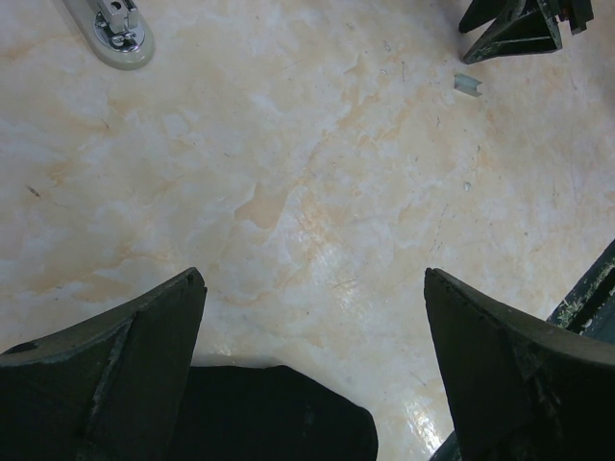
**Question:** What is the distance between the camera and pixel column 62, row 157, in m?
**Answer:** Roughly 0.218 metres

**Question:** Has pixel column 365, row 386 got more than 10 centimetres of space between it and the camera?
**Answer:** Yes

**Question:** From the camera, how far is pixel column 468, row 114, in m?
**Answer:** Roughly 0.363 metres

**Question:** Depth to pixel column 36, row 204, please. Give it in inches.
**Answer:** Roughly 8.3 inches

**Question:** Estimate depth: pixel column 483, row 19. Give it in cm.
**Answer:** Roughly 35.5 centimetres

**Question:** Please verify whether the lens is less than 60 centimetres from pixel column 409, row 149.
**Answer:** Yes

